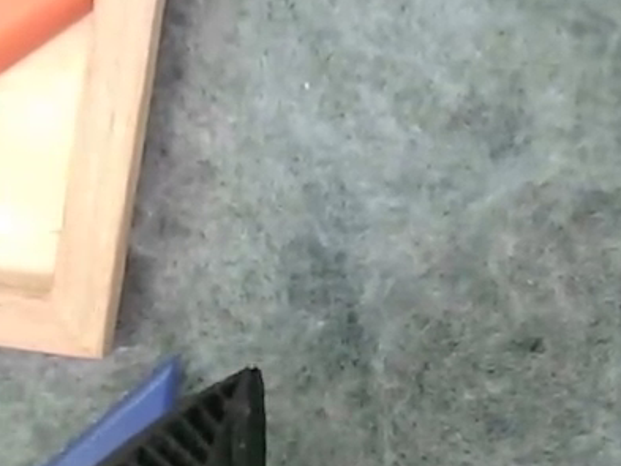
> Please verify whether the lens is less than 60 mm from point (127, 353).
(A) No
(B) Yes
A
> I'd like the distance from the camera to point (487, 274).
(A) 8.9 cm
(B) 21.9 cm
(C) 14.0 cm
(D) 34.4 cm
C
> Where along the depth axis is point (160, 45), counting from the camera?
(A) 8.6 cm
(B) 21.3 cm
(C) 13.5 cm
C
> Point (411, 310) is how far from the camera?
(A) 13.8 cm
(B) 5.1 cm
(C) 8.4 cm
A
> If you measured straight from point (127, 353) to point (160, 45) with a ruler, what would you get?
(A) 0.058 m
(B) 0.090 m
A
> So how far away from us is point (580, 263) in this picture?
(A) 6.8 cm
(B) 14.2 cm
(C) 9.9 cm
B
